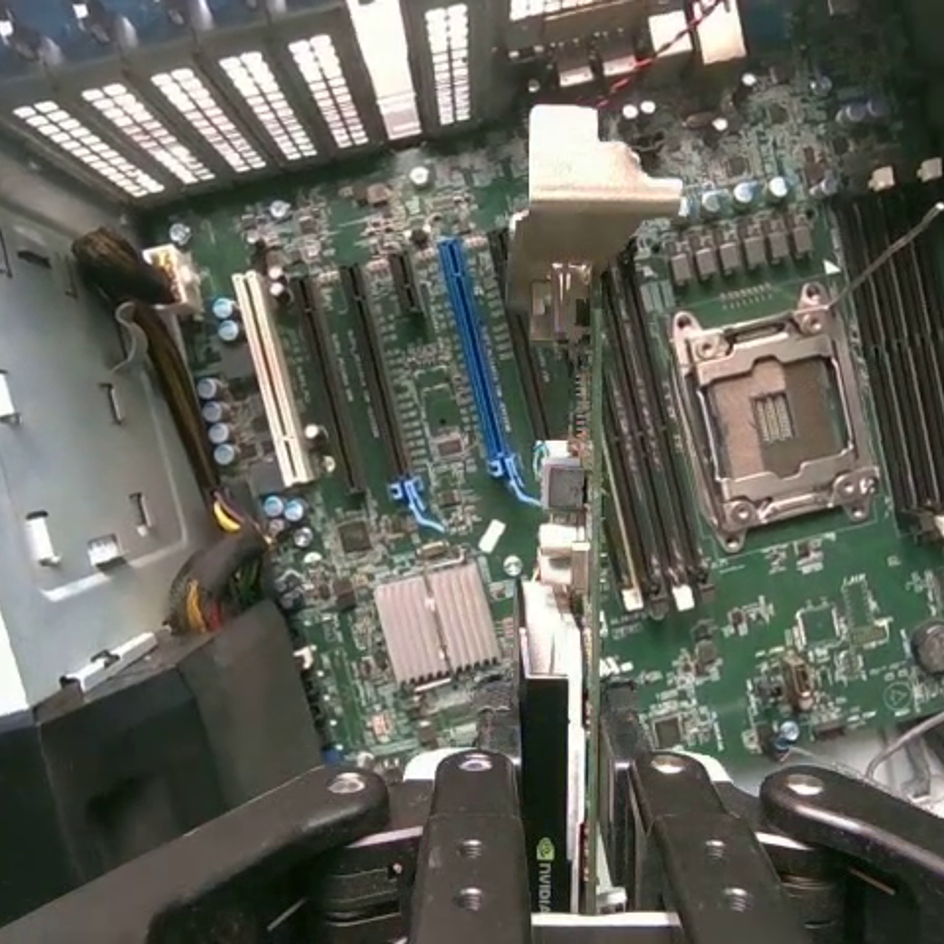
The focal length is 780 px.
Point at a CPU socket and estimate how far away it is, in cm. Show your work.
Position in the image: (769, 384)
Endpoints: (751, 320), (794, 516)
Size in the image = sqrt((794 - 751)^2 + (516 - 320)^2) = 201 px
Physical size ≈ 8.4 cm
Distance from the camera = focal length * physical size / size in the image = 780 * 8.4 / 201 = 32.6 cm
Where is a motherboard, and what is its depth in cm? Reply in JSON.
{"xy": [781, 423], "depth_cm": 32.4}
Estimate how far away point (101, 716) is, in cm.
19.1
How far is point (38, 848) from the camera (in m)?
0.179
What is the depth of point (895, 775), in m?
0.357
